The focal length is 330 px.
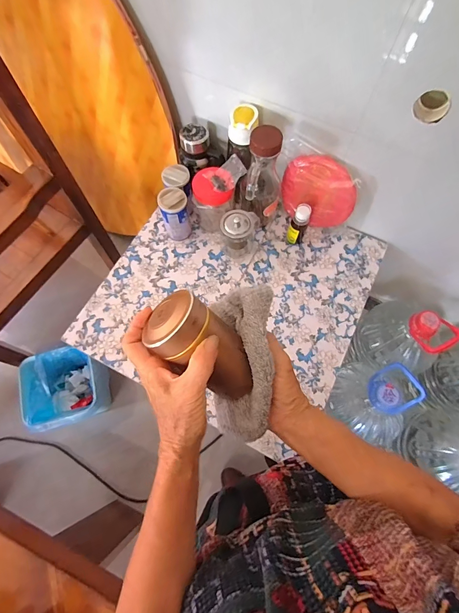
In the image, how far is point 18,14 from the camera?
2.404 feet

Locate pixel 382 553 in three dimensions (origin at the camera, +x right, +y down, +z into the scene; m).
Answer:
(0.116, 0.187, 0.249)

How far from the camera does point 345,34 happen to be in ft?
1.724

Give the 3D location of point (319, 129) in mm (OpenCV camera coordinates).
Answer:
(184, -360, 669)

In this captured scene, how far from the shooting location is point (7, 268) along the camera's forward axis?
94.7cm

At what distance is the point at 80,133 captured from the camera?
38.46 inches

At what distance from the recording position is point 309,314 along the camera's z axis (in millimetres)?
769

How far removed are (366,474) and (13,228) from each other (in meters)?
0.894

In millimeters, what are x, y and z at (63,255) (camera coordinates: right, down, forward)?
(-512, -159, 1015)

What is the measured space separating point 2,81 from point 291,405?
0.754 m

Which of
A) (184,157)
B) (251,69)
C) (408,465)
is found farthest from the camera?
(184,157)

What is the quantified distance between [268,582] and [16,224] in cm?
88.5

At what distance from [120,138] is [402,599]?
1030mm

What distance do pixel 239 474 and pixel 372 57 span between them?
1141 mm

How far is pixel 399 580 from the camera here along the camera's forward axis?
226mm

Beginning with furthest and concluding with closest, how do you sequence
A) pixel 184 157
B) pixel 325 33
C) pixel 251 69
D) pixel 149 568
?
pixel 184 157 > pixel 251 69 > pixel 325 33 > pixel 149 568

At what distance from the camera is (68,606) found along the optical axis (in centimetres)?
44.3

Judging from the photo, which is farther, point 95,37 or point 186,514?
point 95,37

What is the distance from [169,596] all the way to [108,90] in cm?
94.0

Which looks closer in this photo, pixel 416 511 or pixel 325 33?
pixel 416 511

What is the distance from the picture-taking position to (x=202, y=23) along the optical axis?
2.047 ft

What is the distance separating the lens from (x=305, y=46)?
0.570 meters

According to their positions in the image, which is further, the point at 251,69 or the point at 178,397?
the point at 251,69
